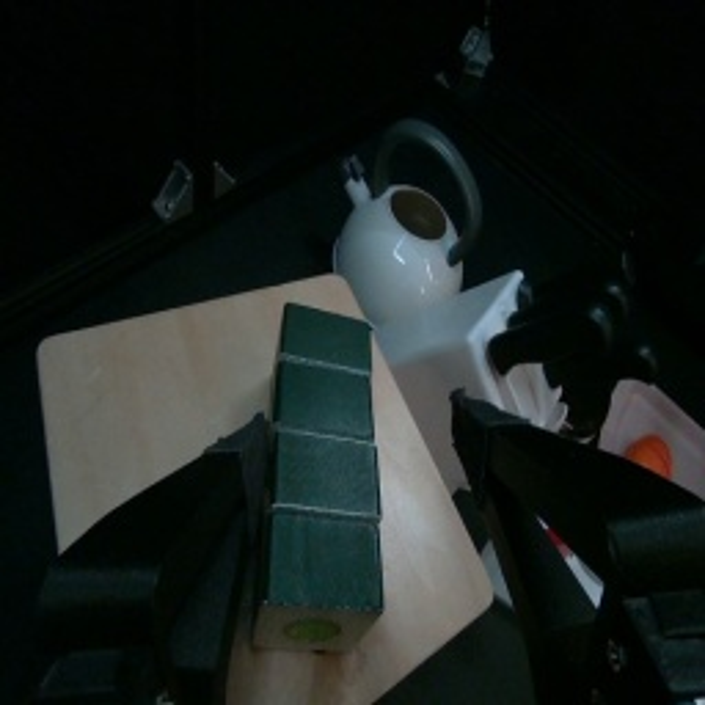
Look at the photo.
Depth check: which is nearer the camera, the surface at (122, 370) or the white teapot @ (414, 251)?
That's the surface at (122, 370).
From where the camera is, is the pale board @ (155, 417) the more distant one compared to the surface at (505, 172)? (Y/N)
N.
The surface at (304, 268) is how far from the camera?
It's roughly 37.6 cm from the lens.
the depth at the surface at (497, 367)?
Its depth is about 19.3 cm.
